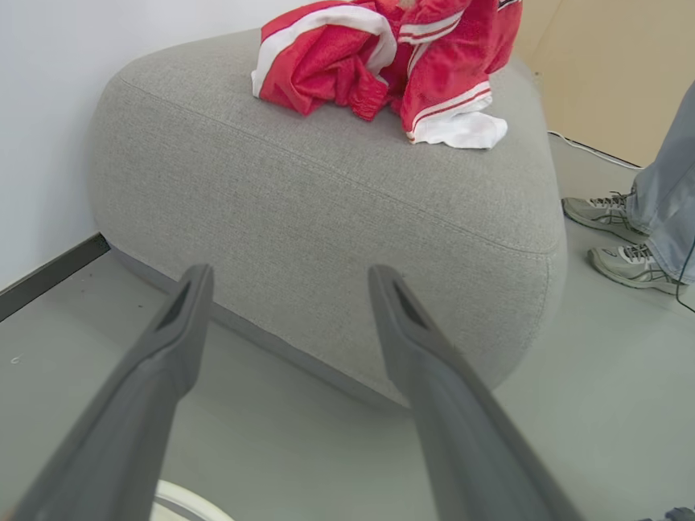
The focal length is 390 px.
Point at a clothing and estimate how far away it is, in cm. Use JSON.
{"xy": [459, 39], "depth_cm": 33.3}
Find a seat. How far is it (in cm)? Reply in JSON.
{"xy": [306, 184], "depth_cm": 36.9}
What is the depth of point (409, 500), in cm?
44.9
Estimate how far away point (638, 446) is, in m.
0.58
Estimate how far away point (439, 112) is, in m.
0.38
